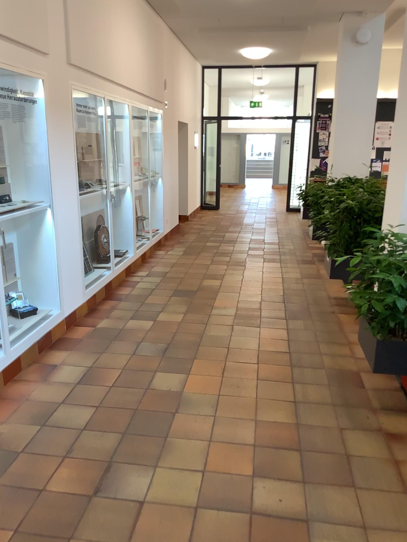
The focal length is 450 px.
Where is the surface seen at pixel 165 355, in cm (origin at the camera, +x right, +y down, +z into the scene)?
(-30, 73, 361)

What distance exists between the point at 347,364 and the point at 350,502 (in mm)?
1448

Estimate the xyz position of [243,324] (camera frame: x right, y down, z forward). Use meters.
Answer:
(0.39, 0.56, 4.25)

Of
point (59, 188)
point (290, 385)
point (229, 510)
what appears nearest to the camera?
point (229, 510)

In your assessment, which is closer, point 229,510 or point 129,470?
point 229,510

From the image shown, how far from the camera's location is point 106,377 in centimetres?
326

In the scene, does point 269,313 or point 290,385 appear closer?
point 290,385

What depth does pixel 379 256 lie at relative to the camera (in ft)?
8.86

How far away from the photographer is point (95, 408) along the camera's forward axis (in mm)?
2867

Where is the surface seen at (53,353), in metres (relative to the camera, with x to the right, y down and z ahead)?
(-1.19, 0.71, 3.58)

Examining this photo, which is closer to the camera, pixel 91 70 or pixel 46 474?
pixel 46 474

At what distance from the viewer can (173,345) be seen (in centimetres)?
380

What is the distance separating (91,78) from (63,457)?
11.4 ft

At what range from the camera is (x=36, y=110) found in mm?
3602

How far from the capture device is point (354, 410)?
2.86 metres

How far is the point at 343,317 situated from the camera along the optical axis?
4367mm

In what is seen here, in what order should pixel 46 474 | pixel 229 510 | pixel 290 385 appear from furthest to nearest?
pixel 290 385
pixel 46 474
pixel 229 510

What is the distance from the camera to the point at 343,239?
4500 mm

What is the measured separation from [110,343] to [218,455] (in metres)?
1.67

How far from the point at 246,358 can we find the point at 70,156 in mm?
2277

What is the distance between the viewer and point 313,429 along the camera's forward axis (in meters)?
2.66

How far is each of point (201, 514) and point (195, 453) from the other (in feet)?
1.44

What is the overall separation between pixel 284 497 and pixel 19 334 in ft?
7.74
